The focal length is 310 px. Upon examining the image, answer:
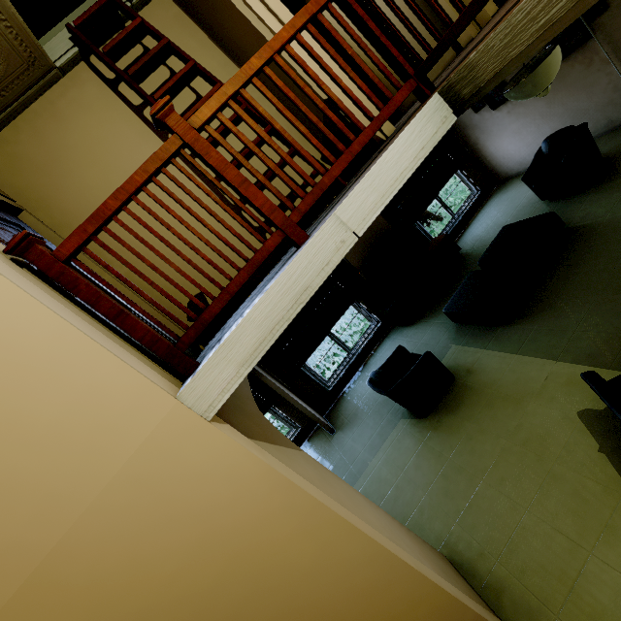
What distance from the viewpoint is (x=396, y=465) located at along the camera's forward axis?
4.27 meters

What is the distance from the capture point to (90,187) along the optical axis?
10.4 ft

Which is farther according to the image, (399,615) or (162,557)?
(399,615)

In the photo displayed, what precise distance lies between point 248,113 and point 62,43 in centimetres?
188

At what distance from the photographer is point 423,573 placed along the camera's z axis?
1843mm

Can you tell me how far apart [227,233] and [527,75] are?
311cm

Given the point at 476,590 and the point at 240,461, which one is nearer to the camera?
the point at 240,461

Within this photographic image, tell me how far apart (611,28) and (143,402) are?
7.77 meters

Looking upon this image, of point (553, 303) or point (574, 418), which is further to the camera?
point (553, 303)

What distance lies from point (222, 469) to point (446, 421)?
3.47 m

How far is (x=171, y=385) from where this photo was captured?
1.59 metres

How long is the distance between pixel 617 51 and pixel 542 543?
22.8ft

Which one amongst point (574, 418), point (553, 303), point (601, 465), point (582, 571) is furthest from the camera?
point (553, 303)

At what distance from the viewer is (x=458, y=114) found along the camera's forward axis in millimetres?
1877

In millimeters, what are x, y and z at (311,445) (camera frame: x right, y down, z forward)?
(30, 2793, 6406)

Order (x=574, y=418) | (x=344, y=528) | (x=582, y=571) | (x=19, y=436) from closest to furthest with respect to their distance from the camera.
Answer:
(x=19, y=436) < (x=344, y=528) < (x=582, y=571) < (x=574, y=418)

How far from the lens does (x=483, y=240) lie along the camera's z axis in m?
6.63

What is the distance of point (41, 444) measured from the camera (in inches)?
52.8

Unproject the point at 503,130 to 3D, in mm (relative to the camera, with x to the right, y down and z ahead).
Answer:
(4267, -3988, 6879)

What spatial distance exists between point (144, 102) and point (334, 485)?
4.15 m

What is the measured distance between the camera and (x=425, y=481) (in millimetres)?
3736

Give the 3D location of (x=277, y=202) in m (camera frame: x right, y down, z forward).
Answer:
(-0.40, -1.28, 3.67)

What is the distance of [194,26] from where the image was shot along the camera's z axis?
343 cm
